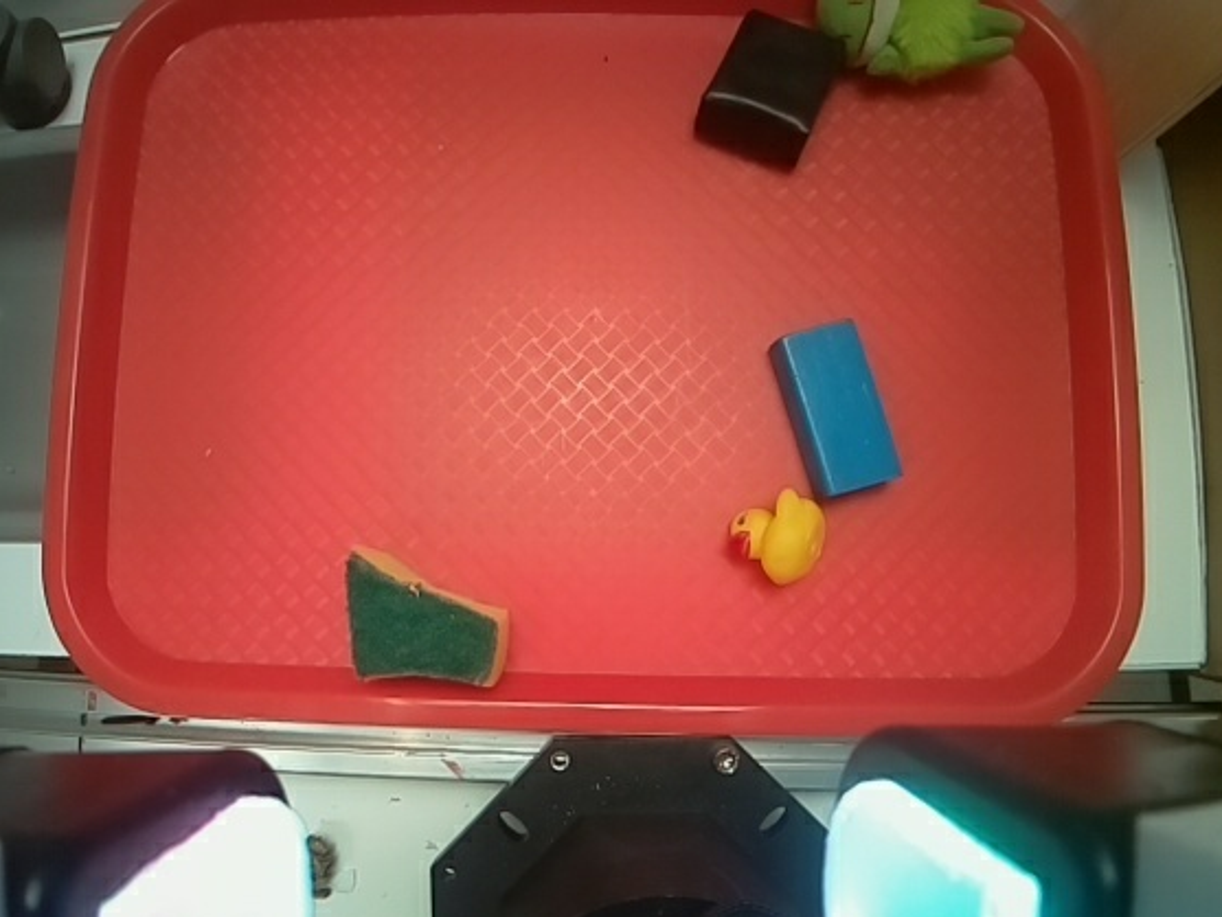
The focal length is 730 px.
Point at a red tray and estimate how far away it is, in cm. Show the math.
Location: (424, 290)
Endpoints: (58, 367), (1133, 367)
Apparent size = 1133 − 58 = 1075 px
Physical size ≈ 41.2 cm
Depth = focal length × physical size / apparent size = 730 × 41.2 / 1075 = 28.0 cm
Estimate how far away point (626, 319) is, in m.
0.277
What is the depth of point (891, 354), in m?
0.272
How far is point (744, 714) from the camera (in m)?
0.254
